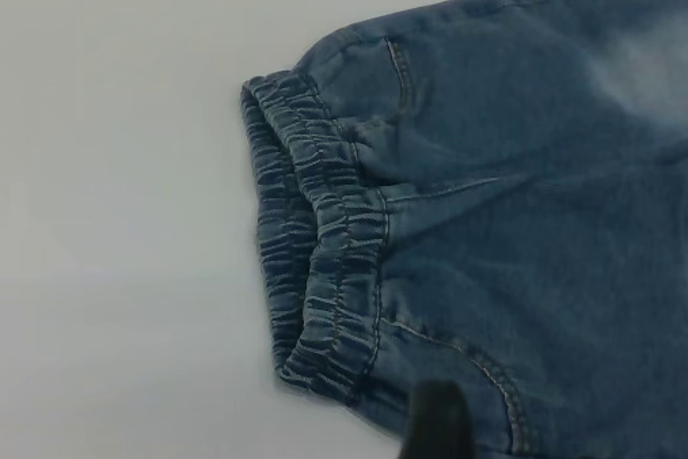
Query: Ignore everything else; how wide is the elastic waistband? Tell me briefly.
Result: 2.9 inches wide.
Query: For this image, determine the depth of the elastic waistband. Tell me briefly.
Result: Maybe 19.0 inches.
